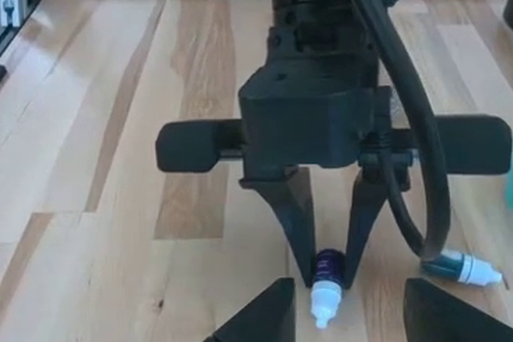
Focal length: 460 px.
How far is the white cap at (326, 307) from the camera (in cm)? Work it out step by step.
Physical size ≈ 2.6 cm
Edge pixels: (326, 281), (326, 327)
Size in pixels = 327 − 281 = 46 px
Distance = focal length × physical size / size in pixels = 460 × 2.6 / 46 = 26.0 cm
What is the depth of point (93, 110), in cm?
39.3
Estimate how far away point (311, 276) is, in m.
0.28
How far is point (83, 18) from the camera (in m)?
0.50
